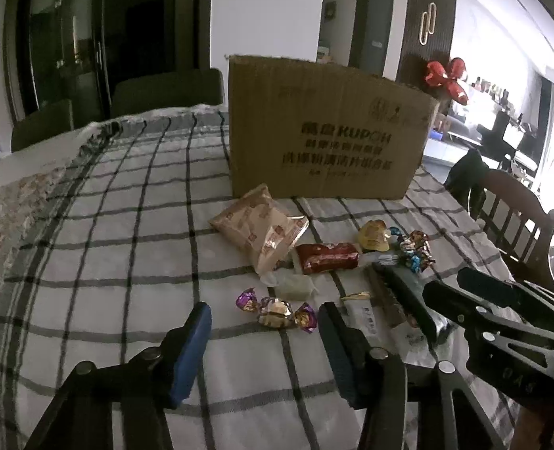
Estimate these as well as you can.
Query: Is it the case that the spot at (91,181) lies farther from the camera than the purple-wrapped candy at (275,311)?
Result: Yes.
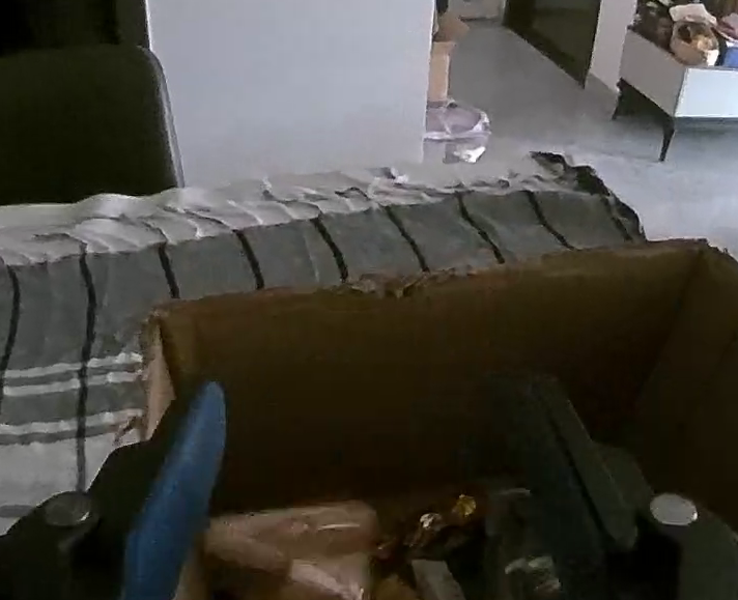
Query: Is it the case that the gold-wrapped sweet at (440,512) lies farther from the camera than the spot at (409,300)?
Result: Yes.
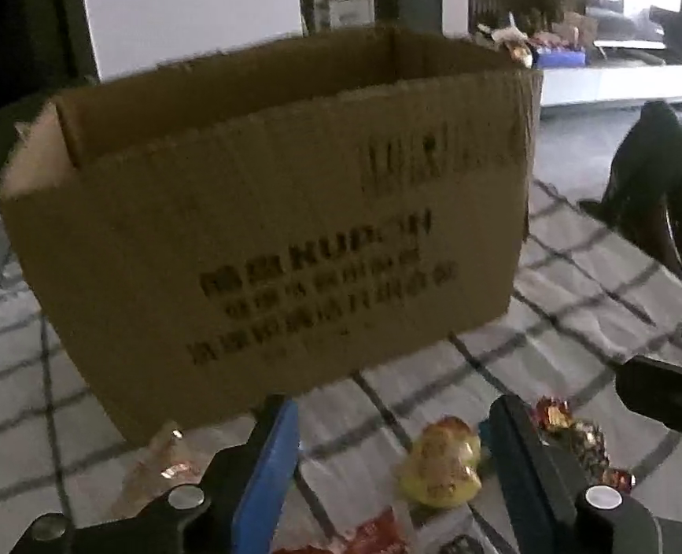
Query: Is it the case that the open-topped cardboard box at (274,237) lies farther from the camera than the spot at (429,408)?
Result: No.
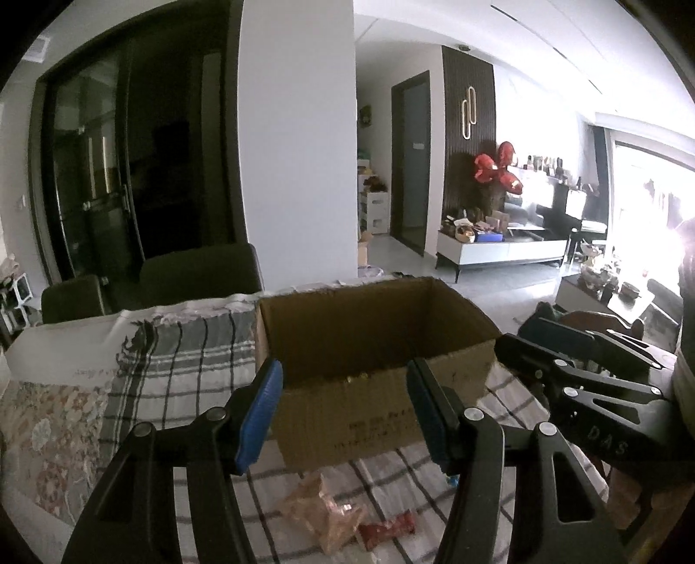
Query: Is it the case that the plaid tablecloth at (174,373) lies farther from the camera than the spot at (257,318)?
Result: Yes.
